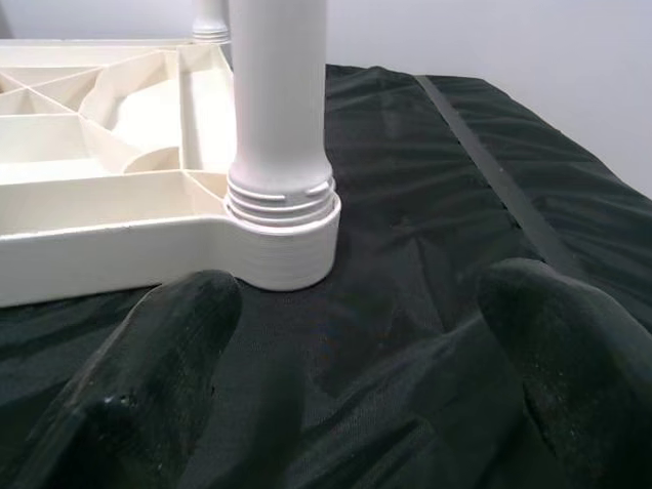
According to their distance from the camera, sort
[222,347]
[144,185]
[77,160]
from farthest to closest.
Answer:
[77,160] → [144,185] → [222,347]

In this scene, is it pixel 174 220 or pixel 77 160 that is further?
pixel 77 160

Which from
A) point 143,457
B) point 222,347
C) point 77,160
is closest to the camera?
point 143,457

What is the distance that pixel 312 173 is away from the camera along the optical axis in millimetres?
174

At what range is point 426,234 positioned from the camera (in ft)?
0.818

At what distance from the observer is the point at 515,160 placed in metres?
0.342

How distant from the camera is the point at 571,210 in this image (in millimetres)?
275

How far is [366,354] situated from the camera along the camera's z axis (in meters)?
0.172

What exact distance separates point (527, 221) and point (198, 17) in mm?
423

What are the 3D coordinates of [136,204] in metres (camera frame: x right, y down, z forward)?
(-0.089, -0.019, 0.195)

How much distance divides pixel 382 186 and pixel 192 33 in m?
0.335

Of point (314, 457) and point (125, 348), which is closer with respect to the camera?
point (125, 348)

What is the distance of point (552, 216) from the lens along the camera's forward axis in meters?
0.269

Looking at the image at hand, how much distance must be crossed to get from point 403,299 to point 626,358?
0.455 ft

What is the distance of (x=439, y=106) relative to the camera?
45.7 cm

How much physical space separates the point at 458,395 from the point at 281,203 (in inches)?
3.98

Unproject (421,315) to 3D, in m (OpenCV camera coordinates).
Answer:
(0.044, 0.032, 0.191)

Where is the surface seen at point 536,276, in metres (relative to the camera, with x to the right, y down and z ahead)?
(0.042, 0.006, 0.083)

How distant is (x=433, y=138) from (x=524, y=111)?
0.529 ft

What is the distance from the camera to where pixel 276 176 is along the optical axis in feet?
0.552

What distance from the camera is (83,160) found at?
27.7cm

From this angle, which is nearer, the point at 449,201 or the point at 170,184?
the point at 170,184

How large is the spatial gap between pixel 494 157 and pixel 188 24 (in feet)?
1.228
